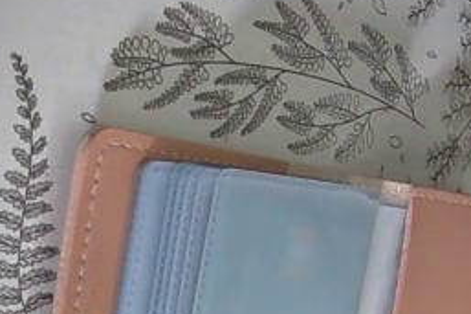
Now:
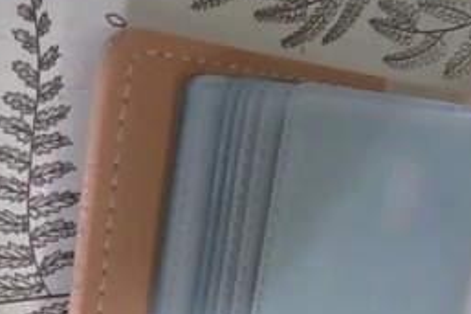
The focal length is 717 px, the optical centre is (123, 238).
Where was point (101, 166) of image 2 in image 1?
[77, 228]
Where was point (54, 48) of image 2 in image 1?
[42, 138]
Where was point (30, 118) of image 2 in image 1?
[23, 190]
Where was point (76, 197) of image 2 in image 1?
[54, 251]
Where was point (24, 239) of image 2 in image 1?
[15, 283]
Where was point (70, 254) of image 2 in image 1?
[49, 295]
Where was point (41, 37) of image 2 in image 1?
[33, 130]
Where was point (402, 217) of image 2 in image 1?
[301, 270]
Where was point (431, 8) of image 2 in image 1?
[324, 108]
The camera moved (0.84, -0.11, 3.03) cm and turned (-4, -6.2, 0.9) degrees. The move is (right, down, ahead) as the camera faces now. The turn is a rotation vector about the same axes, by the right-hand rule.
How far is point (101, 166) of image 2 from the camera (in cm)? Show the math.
In image 1: (77, 228)
Lens distortion: small
Corrected for the turn = (77, 228) rotated by (4, 6.2, -0.9) degrees = (154, 178)
Disparity in x = 154 − 101 = 53 px
Pixels from centre = 154 − 123 = 31 px
Depth = (focal length × move right − pixels from centre × move ahead) / disparity = (717 × 0.84 − 31 × 3.03) / 53 = (602.28 − 93.93) / 53 = 508.35 / 53 = 9.6 cm
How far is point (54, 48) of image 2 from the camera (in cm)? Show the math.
In image 1: (42, 138)
Lens distortion: small
Corrected for the turn = (42, 138) rotated by (4, 6.2, -0.9) degrees = (117, 88)
Disparity in x = 117 − 54 = 63 px
Pixels from centre = 117 − 123 = -6 px
Depth = (focal length × move right − pixels from centre × move ahead) / disparity = (717 × 0.84 − (-6) × 3.03) / 63 = (602.28 − (-18.18)) / 63 = 620.46 / 63 = 9.8 cm
